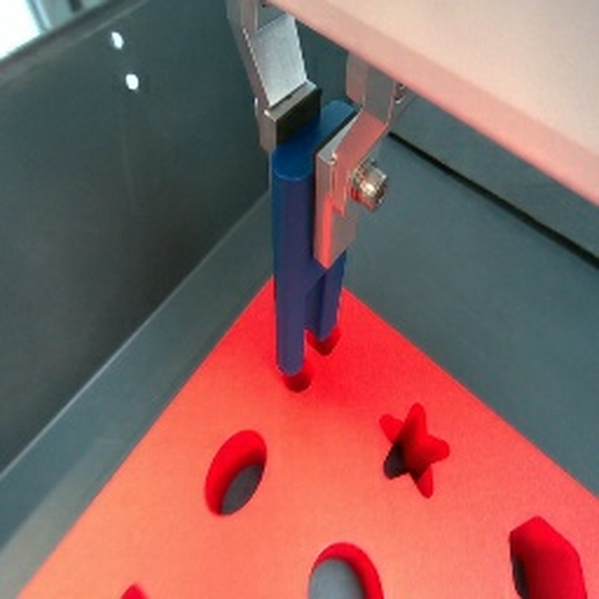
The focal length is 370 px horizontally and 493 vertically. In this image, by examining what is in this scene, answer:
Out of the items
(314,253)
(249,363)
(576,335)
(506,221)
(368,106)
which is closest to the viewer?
(368,106)

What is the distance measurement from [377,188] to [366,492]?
4.87 inches

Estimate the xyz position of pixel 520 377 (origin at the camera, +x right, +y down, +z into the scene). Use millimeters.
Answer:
(167, 43, 265)

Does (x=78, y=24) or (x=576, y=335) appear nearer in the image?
(x=78, y=24)

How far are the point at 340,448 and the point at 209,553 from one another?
0.248ft

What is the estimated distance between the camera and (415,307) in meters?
0.292

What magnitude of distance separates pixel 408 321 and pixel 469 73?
0.233m

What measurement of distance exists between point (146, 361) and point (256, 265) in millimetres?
104

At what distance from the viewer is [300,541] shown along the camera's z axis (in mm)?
175

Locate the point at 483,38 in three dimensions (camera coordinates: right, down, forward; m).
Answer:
(0.033, -0.034, 0.063)

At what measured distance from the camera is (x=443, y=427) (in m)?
0.199

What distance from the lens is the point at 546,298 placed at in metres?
0.296

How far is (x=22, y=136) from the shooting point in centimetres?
19.9

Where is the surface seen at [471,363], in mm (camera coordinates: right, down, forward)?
(133, 36, 270)

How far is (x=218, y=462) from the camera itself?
0.199 metres

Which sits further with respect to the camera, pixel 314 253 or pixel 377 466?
pixel 377 466

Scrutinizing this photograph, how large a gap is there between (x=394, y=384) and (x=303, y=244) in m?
0.104

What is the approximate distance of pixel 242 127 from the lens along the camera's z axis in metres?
0.306

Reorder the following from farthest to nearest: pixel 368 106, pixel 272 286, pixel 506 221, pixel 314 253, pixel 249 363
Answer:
pixel 506 221 > pixel 272 286 > pixel 249 363 > pixel 314 253 > pixel 368 106

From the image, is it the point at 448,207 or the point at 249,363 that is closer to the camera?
the point at 249,363

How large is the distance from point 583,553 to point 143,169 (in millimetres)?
301

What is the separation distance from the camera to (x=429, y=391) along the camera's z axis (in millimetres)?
208

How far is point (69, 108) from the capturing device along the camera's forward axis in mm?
212
